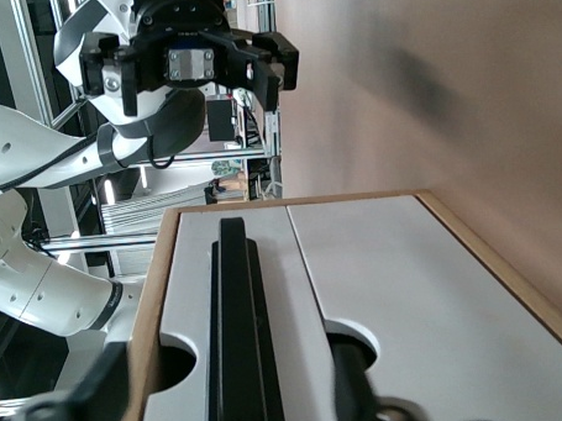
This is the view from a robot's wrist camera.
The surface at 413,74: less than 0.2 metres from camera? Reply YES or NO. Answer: NO
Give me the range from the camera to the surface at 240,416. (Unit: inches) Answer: Around 5.9 inches
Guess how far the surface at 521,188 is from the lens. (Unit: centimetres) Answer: Around 25.4 centimetres
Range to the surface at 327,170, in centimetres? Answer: Around 75.9 centimetres
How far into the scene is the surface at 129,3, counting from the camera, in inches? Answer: Around 12.8 inches
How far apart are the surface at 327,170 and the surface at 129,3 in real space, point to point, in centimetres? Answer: Around 47.7 centimetres
